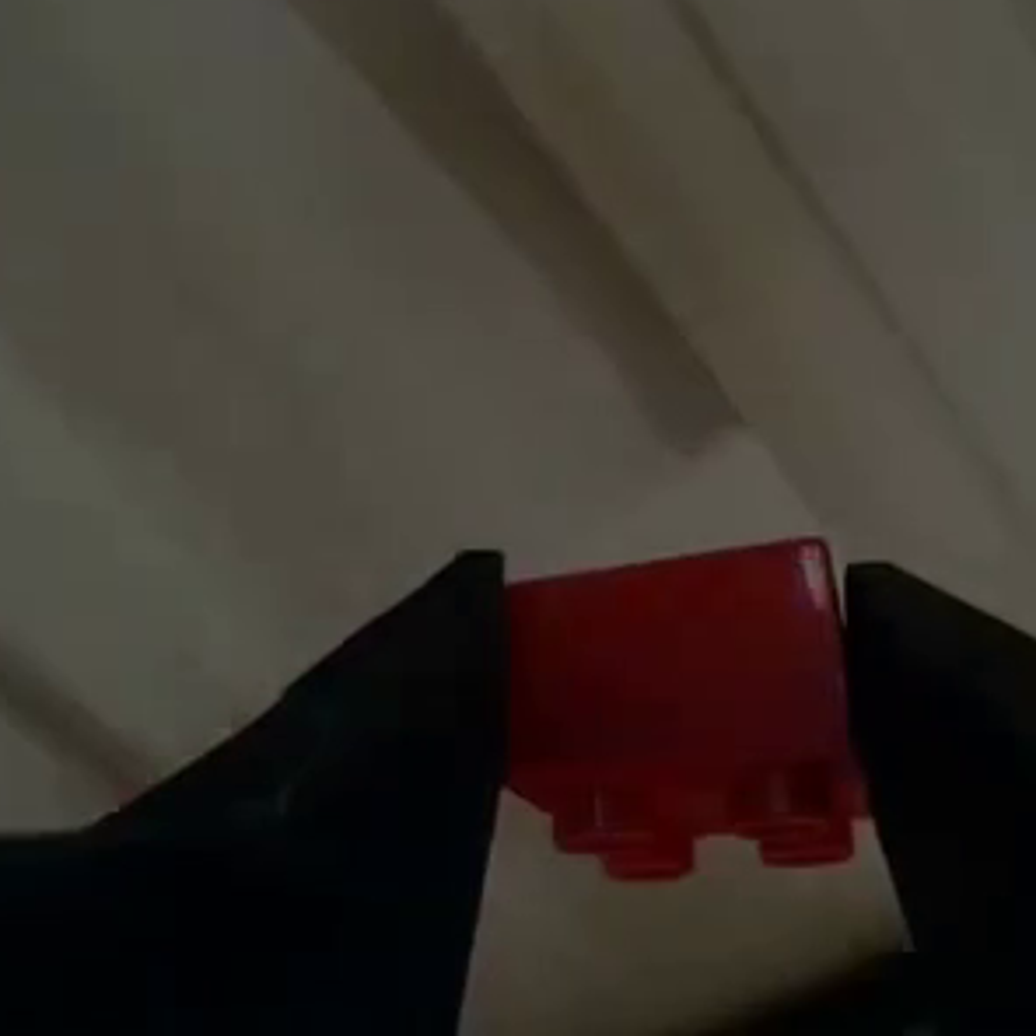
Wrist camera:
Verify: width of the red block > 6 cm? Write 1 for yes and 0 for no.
0
